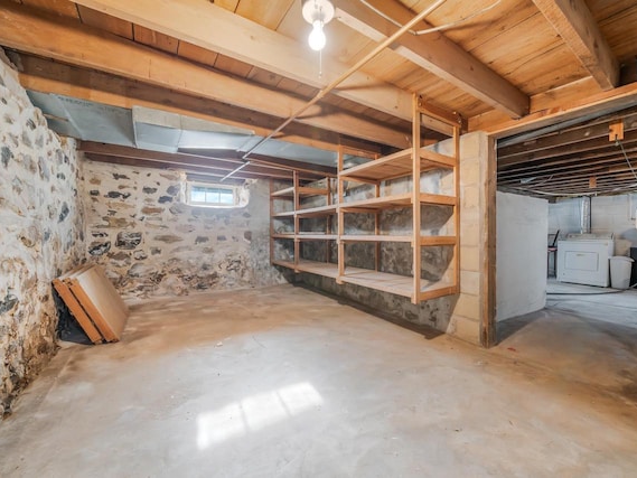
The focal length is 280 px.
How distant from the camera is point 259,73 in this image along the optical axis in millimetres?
1975

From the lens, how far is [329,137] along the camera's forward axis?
3105 millimetres

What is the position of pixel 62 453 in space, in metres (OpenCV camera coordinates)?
(-1.16, 0.97, 1.28)

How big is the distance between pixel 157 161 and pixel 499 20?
4167 mm

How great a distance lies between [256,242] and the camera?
16.7 feet

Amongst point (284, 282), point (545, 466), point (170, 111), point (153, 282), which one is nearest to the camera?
point (545, 466)

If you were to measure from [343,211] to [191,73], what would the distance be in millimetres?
1893

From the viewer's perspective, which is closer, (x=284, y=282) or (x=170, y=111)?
(x=170, y=111)

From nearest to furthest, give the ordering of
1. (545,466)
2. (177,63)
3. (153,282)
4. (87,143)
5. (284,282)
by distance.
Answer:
(545,466)
(177,63)
(87,143)
(153,282)
(284,282)

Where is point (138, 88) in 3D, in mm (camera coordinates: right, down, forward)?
(-1378, -1147, 2156)

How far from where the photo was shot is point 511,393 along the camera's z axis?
1730 millimetres

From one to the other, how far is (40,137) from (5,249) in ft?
3.73

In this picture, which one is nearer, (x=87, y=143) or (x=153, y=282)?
(x=87, y=143)

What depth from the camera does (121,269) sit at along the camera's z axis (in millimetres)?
4024

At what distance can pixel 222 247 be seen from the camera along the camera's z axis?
15.7 ft

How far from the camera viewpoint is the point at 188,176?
4.61m

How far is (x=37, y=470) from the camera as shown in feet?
3.89

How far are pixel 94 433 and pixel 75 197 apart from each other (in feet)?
9.73

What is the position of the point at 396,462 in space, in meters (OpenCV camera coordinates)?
(0.34, 0.97, 1.21)

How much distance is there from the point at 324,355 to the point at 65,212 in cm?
296

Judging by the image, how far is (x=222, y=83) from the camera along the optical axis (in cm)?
198

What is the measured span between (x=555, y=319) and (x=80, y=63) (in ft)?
16.1

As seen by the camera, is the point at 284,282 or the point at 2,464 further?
the point at 284,282
